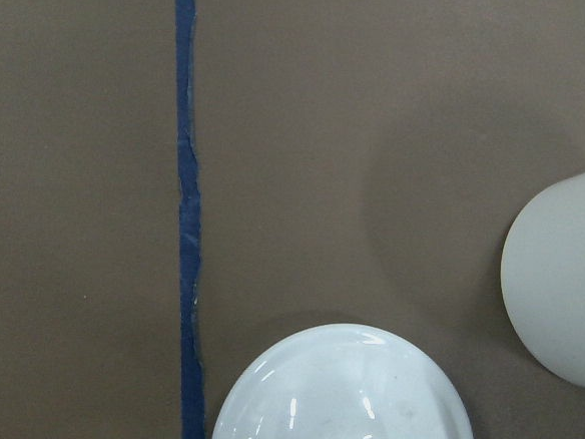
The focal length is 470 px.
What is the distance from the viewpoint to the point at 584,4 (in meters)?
0.240

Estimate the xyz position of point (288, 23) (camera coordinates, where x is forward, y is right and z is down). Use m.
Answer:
(0.225, -0.002, -0.094)

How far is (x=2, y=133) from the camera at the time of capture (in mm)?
206

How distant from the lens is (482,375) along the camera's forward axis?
0.208m

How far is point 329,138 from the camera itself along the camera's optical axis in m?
0.218

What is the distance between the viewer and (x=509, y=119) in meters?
0.227

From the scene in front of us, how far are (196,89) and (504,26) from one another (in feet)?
0.513

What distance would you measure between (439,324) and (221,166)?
0.399ft

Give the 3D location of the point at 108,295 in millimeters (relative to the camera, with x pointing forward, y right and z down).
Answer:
(200, -78, 32)

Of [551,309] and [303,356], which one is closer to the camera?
[551,309]

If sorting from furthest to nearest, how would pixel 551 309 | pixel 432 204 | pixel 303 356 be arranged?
pixel 432 204 → pixel 303 356 → pixel 551 309

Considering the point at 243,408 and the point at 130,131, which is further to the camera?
the point at 130,131

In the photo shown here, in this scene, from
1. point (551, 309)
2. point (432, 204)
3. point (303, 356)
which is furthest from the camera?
point (432, 204)

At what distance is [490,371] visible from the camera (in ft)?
0.682

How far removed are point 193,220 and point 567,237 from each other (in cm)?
14.9

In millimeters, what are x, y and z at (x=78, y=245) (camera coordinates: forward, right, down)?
(202, -92, 11)

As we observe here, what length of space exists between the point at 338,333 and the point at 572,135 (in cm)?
15.2

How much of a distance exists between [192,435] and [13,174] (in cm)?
13.6

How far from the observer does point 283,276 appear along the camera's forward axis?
20.7cm

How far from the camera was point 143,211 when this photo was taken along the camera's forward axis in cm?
20.6

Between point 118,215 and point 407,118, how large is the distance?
0.140 m

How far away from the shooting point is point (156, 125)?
0.212 meters
